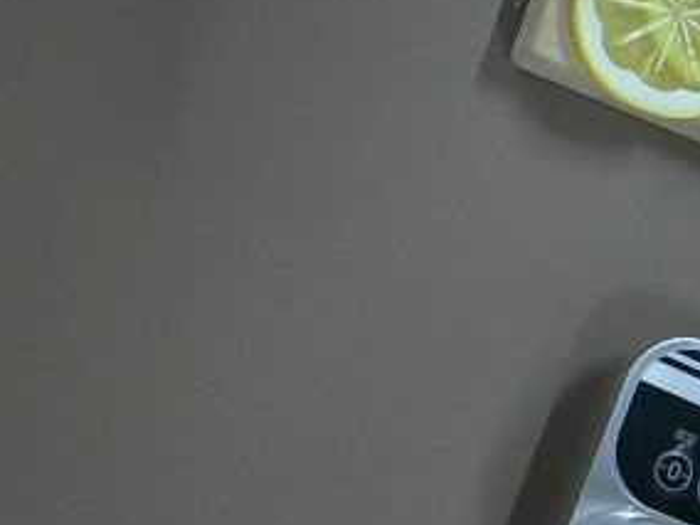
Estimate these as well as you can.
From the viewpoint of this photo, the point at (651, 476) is 0.334 metres away.
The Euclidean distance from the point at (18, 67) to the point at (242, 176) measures 0.070 metres.
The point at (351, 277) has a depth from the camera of 0.340 metres.
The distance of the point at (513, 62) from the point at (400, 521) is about 0.142 metres.
